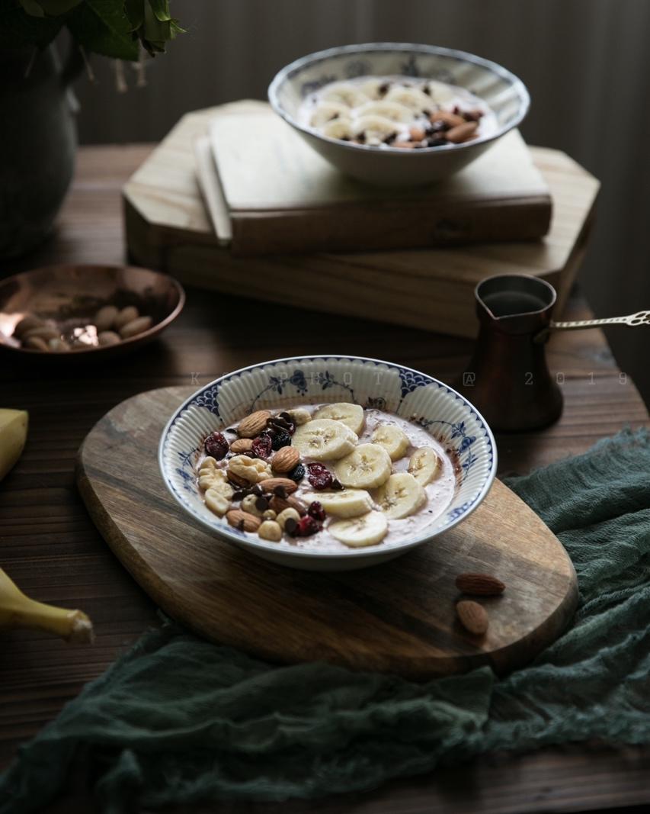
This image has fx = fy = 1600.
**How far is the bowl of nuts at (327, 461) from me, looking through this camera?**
793 mm.

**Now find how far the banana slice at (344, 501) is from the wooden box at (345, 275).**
274 mm.

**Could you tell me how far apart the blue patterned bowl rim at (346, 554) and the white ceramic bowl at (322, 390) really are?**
144 mm.

